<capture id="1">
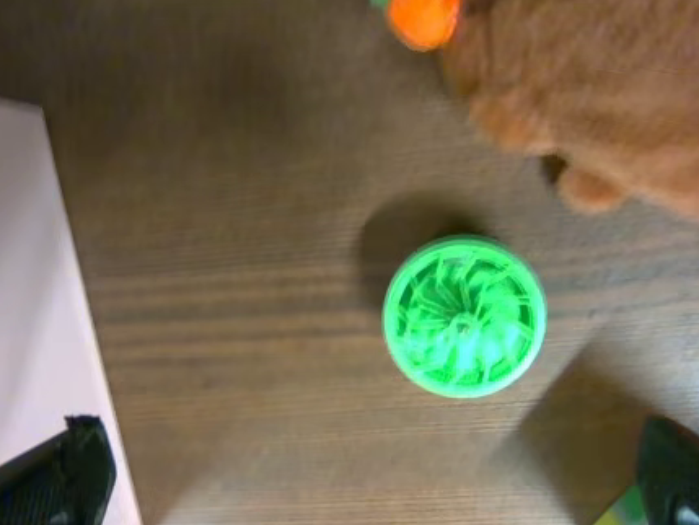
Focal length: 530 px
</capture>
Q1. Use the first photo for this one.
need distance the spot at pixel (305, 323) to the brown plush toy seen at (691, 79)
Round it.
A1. Around 15 centimeters

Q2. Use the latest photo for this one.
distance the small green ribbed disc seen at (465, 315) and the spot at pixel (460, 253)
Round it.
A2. Around 2 centimeters

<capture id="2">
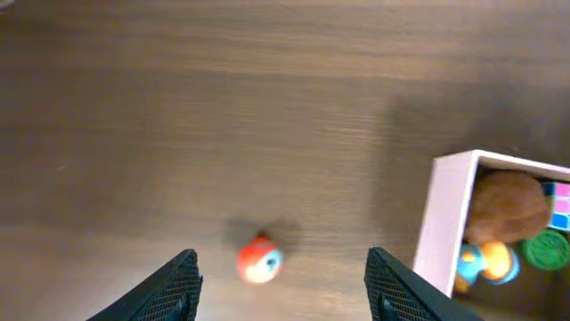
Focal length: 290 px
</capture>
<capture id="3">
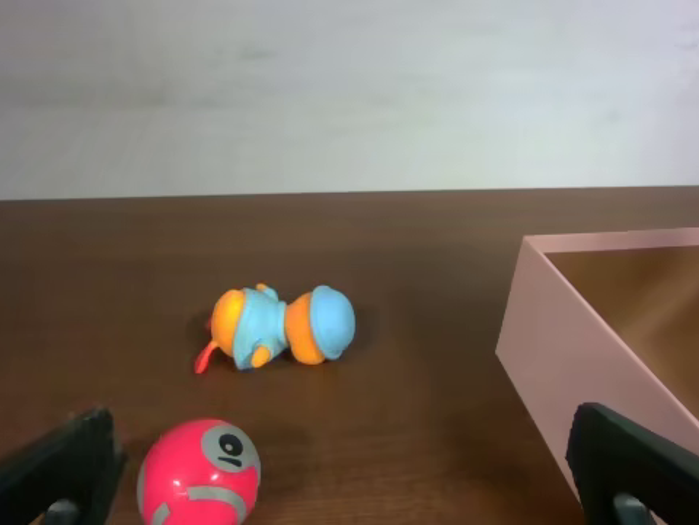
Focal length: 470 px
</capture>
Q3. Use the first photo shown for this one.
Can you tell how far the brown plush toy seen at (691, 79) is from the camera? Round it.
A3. Around 10 centimeters

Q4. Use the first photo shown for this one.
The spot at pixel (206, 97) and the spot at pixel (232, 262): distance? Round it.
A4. Around 6 centimeters

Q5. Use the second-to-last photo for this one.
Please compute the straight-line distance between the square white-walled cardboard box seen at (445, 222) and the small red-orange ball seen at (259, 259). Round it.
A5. Around 24 centimeters

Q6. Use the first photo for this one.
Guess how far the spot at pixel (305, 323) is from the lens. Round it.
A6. Around 21 centimeters

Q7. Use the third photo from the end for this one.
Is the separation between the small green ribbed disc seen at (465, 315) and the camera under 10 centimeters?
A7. No

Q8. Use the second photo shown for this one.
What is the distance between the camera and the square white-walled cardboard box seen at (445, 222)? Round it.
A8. Around 35 centimeters

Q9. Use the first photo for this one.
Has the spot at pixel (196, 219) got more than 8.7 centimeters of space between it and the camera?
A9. Yes

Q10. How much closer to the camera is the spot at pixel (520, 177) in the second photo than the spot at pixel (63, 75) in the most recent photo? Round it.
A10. 18 centimeters

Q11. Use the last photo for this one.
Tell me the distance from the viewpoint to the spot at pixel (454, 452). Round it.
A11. Around 29 centimeters

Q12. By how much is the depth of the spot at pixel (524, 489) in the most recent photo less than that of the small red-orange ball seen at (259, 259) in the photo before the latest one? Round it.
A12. 11 centimeters

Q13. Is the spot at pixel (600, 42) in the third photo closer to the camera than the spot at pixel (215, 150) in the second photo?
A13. No

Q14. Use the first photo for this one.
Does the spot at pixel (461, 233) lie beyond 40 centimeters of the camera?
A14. No

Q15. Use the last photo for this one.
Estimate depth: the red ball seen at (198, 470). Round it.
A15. Around 21 centimeters

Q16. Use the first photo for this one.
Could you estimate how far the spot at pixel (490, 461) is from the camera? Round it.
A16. Around 20 centimeters

